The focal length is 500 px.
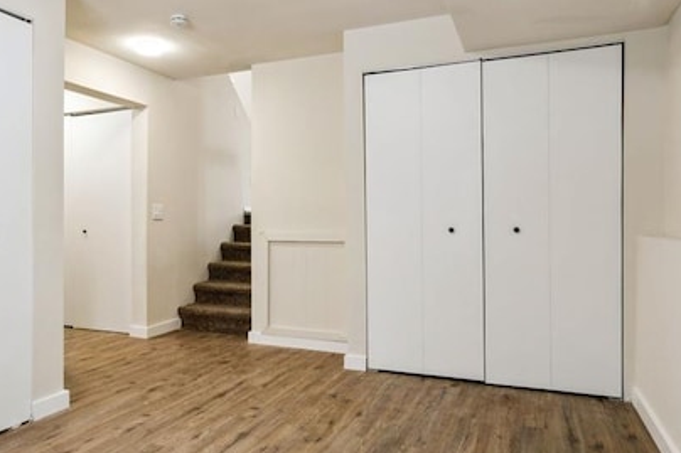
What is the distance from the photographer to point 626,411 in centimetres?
299

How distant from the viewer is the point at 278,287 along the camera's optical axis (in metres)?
4.51

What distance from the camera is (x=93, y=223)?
16.0ft

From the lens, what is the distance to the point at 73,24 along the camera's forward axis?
340cm

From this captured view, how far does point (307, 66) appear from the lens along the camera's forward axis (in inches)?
172

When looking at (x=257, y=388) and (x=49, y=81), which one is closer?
(x=49, y=81)

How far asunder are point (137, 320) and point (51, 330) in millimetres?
1931

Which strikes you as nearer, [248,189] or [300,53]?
[300,53]

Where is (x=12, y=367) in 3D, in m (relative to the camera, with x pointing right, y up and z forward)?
(-1.74, -0.75, 2.51)

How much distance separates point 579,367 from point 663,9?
2.10 m

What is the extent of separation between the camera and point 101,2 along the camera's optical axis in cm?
308

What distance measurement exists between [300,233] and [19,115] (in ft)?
7.93

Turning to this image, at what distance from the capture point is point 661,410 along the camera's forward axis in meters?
2.53

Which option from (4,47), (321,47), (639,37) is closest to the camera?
(4,47)

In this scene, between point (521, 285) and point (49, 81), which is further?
point (521, 285)

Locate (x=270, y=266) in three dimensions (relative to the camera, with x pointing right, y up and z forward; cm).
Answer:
(-65, -37, 453)

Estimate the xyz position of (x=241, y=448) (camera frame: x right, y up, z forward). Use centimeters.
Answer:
(-49, -108, 240)

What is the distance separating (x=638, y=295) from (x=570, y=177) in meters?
0.79

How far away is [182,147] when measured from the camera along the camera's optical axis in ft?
16.5

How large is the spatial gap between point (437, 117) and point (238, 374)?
2.31 metres

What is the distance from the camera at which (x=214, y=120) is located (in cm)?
555

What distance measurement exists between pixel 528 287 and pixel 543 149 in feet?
2.93

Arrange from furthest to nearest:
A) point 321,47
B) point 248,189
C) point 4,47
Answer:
point 248,189
point 321,47
point 4,47
